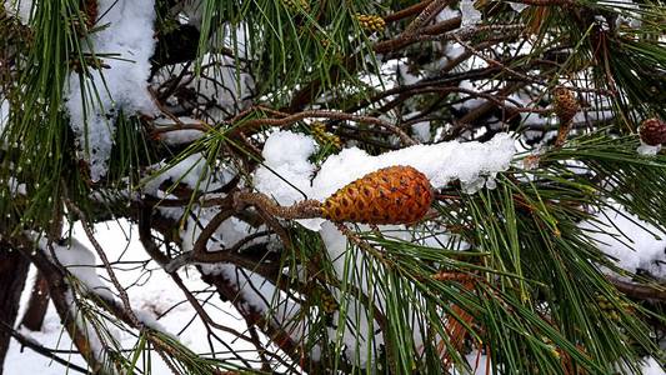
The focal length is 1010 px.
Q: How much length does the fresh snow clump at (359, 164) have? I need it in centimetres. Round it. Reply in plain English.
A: Approximately 22 cm.
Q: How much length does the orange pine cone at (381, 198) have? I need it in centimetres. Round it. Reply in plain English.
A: Approximately 8 cm.
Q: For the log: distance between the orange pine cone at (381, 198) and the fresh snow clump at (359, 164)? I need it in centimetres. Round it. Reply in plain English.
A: About 13 cm apart.
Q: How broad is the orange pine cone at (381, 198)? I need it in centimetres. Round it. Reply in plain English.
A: About 4 cm.
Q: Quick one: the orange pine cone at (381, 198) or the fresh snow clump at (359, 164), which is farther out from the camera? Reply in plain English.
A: My answer is the fresh snow clump.
